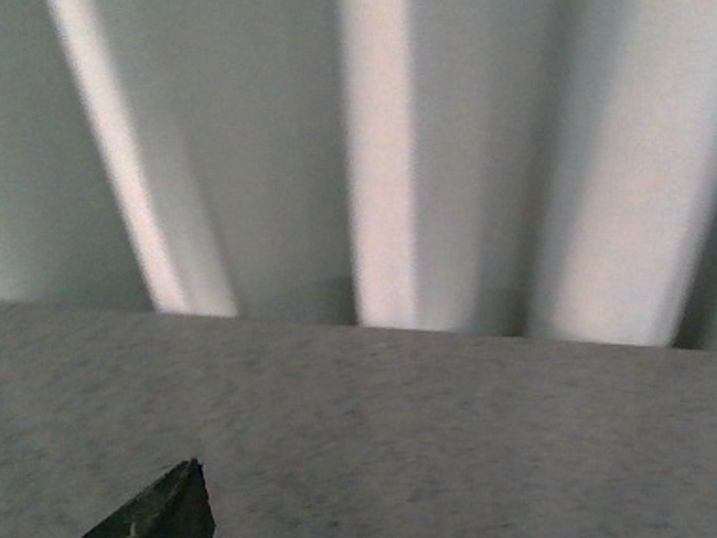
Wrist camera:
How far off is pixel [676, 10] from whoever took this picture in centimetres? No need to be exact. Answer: 30
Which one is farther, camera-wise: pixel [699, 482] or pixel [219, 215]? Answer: pixel [219, 215]
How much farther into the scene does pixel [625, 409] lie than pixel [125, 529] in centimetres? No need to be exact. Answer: 30
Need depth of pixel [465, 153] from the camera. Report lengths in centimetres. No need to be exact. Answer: 37
